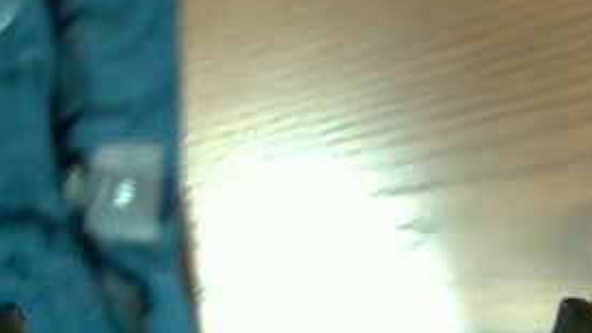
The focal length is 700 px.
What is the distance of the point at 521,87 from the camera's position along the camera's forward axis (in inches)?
10.27

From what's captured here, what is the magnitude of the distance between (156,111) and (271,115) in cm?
4.7

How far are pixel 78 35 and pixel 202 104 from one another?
0.189 feet

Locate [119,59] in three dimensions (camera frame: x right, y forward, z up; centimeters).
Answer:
(-7.1, 28.0, 4.4)

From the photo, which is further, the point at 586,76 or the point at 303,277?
the point at 303,277

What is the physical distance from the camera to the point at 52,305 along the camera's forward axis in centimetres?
31.2

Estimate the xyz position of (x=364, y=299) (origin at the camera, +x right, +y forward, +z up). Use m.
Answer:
(0.028, 0.299, -0.055)

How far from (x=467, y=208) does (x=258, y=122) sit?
8.9 centimetres

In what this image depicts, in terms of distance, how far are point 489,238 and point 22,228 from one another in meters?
0.197

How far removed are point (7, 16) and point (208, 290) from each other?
143 millimetres

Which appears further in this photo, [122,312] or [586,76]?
[122,312]

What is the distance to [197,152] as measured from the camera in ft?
0.948

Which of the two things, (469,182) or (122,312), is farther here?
(122,312)

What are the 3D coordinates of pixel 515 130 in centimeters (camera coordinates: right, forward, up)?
(8.3, 26.6, 1.4)

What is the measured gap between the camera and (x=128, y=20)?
0.901 feet

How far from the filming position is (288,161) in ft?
0.932

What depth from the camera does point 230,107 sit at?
28.1cm

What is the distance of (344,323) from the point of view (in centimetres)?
30.3

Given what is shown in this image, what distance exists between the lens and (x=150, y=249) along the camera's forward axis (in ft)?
0.989

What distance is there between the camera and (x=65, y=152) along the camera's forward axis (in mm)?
296

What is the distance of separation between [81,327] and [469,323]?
0.542 feet
